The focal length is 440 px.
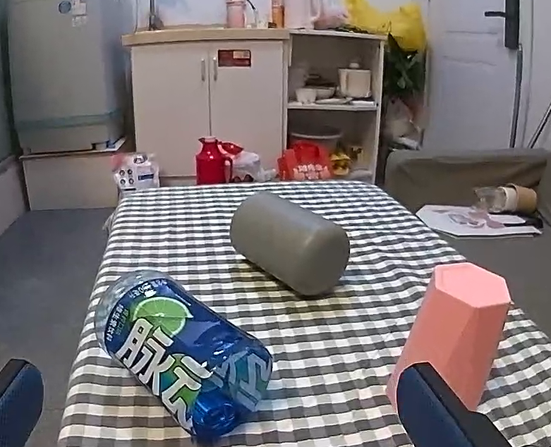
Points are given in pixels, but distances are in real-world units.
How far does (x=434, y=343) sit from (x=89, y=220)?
1822 millimetres

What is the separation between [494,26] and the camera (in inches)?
59.54

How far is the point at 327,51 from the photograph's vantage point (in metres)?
2.126

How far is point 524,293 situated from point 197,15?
6.677 ft

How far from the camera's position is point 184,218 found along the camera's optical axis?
545 millimetres

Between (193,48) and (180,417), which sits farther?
(193,48)

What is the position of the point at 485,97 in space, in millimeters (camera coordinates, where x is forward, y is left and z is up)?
(1659, -916, 540)

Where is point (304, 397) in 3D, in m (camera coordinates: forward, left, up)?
(0.276, -0.022, -0.116)

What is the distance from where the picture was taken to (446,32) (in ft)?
6.303

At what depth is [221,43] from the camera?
183.8cm

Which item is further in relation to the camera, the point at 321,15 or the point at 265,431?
the point at 321,15

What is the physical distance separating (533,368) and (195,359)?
268 mm

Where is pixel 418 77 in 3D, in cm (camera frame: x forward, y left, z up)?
(214.1, -77.8, 77.6)

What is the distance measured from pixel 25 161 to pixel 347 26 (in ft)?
5.690

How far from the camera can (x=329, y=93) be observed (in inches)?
85.17

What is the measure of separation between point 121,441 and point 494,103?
1820 mm

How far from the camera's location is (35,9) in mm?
1542

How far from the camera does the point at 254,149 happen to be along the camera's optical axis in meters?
2.034

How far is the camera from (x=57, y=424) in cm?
78.4

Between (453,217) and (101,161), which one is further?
(101,161)

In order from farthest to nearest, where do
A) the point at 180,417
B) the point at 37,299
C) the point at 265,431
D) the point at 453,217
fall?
the point at 37,299 > the point at 453,217 > the point at 265,431 > the point at 180,417

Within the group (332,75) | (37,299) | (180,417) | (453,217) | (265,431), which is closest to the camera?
(180,417)

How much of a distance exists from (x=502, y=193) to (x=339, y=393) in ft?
3.595
